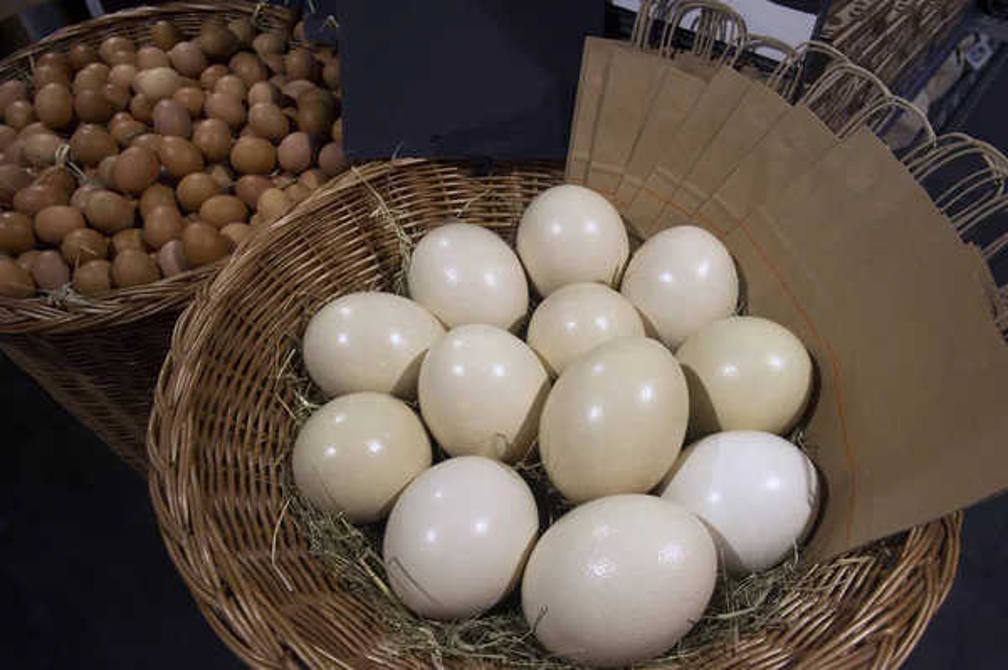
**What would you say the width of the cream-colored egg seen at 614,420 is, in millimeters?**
Approximately 126 mm

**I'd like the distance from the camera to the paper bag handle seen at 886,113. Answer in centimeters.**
Approximately 93.3 cm

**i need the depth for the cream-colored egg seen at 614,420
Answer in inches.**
Approximately 32.4 in

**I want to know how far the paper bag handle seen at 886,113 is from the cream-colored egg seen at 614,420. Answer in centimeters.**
Approximately 42.4 cm

